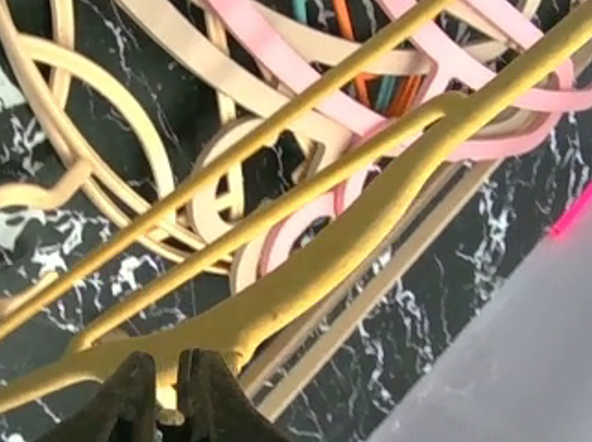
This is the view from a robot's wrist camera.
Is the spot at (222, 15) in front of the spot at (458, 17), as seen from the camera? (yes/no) Yes.
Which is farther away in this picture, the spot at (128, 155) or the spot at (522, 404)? The spot at (522, 404).
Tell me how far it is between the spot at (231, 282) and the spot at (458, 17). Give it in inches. 8.7in.
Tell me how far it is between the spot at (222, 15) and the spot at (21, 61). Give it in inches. 3.6in.
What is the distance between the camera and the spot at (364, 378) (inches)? 26.2in.
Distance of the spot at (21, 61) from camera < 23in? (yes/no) Yes.
